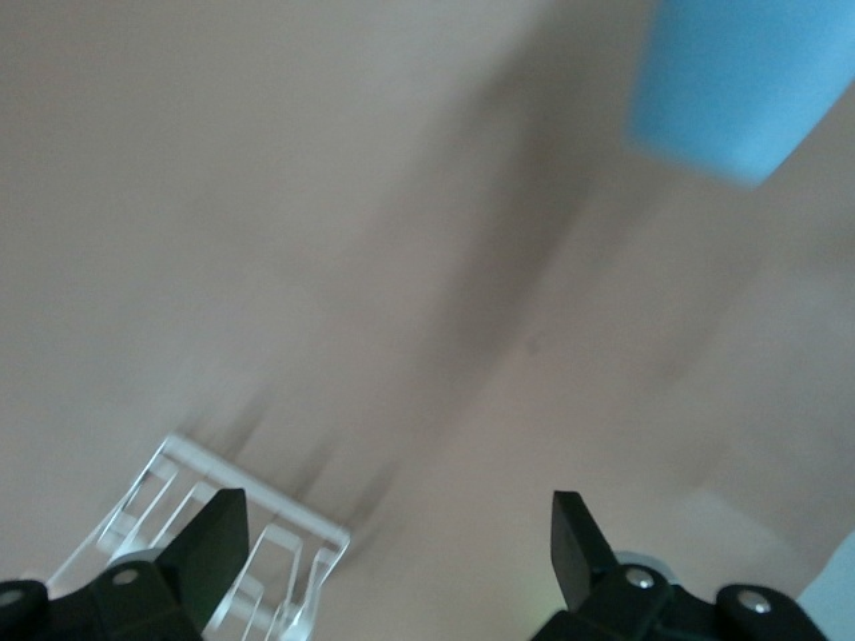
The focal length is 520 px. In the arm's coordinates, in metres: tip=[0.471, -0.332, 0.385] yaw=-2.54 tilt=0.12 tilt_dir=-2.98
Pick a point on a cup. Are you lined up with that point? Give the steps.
Cup: at (742, 80)
Going straight down, the gripper lands at: (381, 334)
Error right in the picture ≈ 0.171 m
Error up in the picture ≈ 0.162 m
Picture right, in the arm's axes = (cos(yaw), sin(yaw)) = (cos(-2.54), sin(-2.54)) = (-0.824, -0.566)
Picture up, in the arm's axes = (-sin(yaw), cos(yaw)) = (0.566, -0.824)
Move = error right × picture right + error up × picture up = 0.171 × (-0.824, -0.566) + 0.162 × (0.566, -0.824) = (-0.049, -0.230) m
Target = tip + move = (0.471, -0.332) + (-0.049, -0.230) = (0.422, -0.562) m
Distance to move = √((-0.049)² + (-0.230)²) = 0.235 m
Lined up (within 0.02 m)? 0.235 ≥ 0.02, so no
